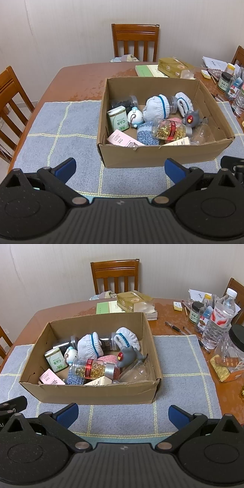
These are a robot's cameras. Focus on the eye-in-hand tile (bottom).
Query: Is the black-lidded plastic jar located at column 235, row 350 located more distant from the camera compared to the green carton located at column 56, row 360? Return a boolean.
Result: False
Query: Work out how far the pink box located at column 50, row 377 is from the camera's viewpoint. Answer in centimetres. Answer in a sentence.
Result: From the lens, the pink box located at column 50, row 377 is about 31.3 centimetres away.
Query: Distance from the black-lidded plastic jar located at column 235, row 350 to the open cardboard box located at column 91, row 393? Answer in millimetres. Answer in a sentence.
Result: The distance of the open cardboard box located at column 91, row 393 from the black-lidded plastic jar located at column 235, row 350 is about 347 millimetres.
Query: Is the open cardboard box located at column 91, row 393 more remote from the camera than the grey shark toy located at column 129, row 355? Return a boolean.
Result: False
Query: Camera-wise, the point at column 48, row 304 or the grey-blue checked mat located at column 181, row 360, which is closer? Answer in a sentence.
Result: Of the point at column 48, row 304 and the grey-blue checked mat located at column 181, row 360, the lower depth value goes to the grey-blue checked mat located at column 181, row 360.
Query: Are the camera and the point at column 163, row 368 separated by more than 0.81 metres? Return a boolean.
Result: False
